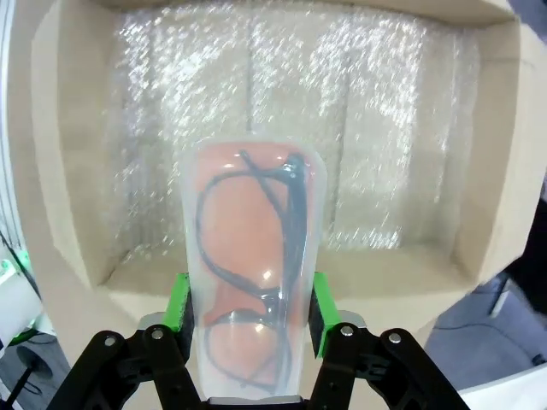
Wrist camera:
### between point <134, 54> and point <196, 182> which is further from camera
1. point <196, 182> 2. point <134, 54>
2

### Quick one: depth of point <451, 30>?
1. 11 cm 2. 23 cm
2

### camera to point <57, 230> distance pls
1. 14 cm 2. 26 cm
2

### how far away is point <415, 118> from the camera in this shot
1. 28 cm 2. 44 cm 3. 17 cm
1

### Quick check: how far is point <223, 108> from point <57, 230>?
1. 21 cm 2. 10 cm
1

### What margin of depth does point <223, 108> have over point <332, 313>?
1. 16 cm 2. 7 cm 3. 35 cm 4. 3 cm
1

